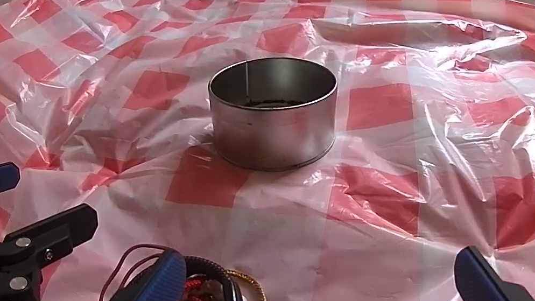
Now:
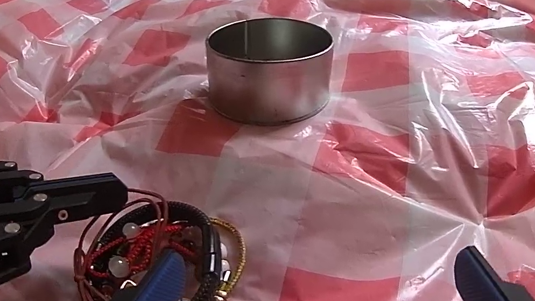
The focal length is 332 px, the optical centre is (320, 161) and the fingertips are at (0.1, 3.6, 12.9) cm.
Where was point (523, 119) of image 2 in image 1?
[527, 147]
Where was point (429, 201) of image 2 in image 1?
[441, 239]
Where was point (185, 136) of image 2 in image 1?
[194, 186]
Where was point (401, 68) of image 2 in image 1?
[404, 102]
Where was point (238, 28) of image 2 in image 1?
[238, 70]
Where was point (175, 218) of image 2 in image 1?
[192, 272]
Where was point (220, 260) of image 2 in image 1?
out of view
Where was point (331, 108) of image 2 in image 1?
[338, 149]
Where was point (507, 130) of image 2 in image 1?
[512, 159]
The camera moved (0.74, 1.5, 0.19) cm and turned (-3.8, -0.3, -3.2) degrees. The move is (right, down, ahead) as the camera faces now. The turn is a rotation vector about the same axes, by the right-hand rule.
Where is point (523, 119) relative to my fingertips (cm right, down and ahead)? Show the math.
Same point in image 1: (527, 147)
Lens distortion: too large to triangulate
Depth ≈ 21.4 cm
Right of the camera ≈ 15.3 cm
Down from the camera ≈ -3.1 cm
Offset = (right, down, depth) - fingertips = (15.3, -3.1, 21.4) - (0.1, 3.6, 12.9) = (15.2, -6.7, 8.5) cm
If I closed now, would that point be between the fingertips? no
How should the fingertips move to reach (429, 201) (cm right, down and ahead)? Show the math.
Same point in image 1: (441, 239)
Lens distortion: too large to triangulate
Depth ≈ 18.7 cm
Right of the camera ≈ 6.4 cm
Down from the camera ≈ 2.4 cm
Offset = (right, down, depth) - fingertips = (6.4, 2.4, 18.7) - (0.1, 3.6, 12.9) = (6.3, -1.2, 5.8) cm
If I closed now, would that point be between the fingertips? no
